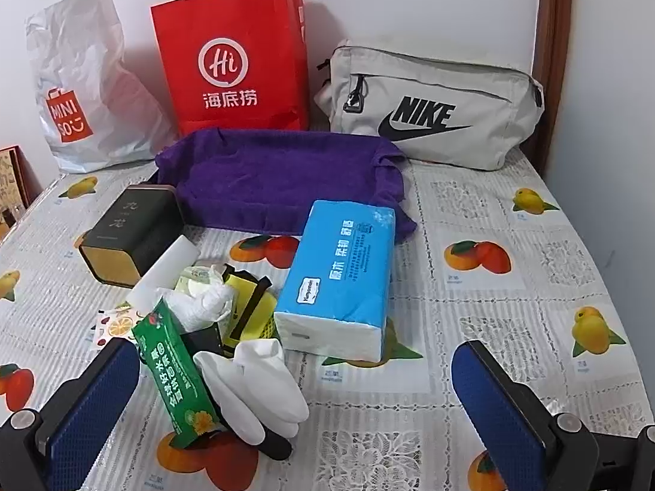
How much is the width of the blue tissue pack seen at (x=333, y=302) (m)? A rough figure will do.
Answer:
About 0.09m across.
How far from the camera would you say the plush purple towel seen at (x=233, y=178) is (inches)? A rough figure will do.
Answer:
Around 22in.
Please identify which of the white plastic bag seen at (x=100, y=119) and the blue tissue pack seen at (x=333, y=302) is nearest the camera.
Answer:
The blue tissue pack is nearer the lens.
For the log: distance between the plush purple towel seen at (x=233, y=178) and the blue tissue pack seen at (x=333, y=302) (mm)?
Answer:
roughly 319mm
